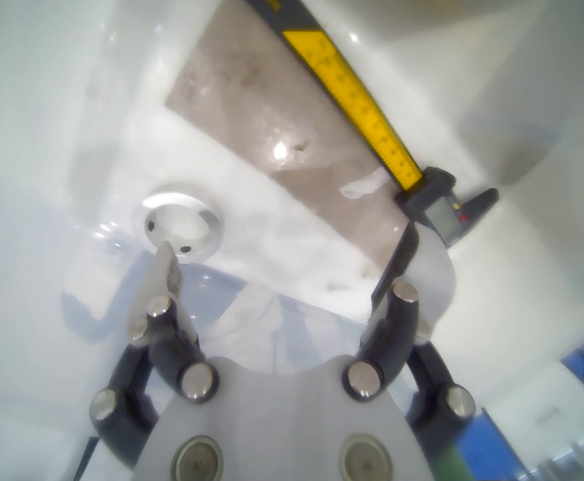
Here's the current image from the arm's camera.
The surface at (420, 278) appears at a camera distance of 84 mm.
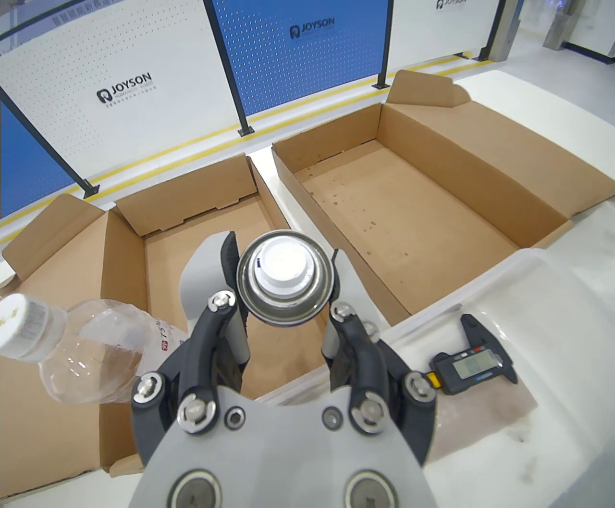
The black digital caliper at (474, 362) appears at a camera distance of 204 mm.
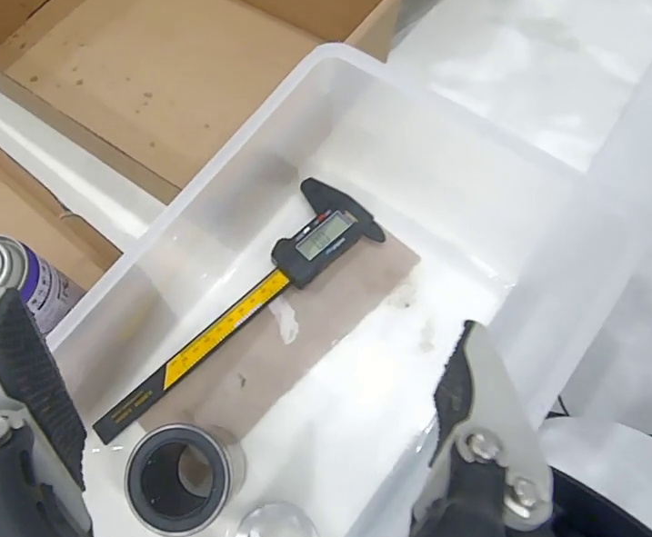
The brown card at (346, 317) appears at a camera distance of 299 mm.
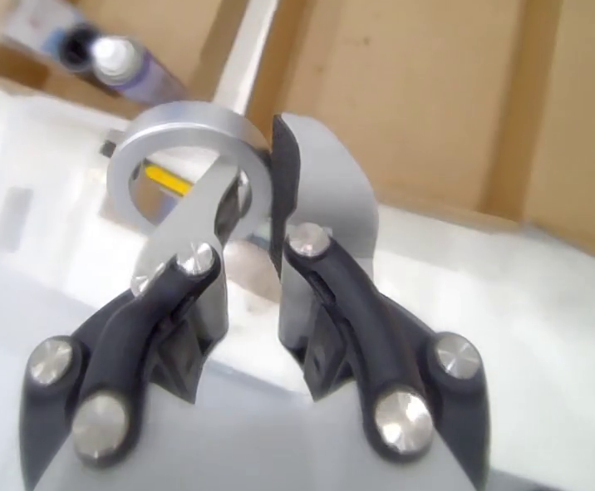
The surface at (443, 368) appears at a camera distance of 77 mm.
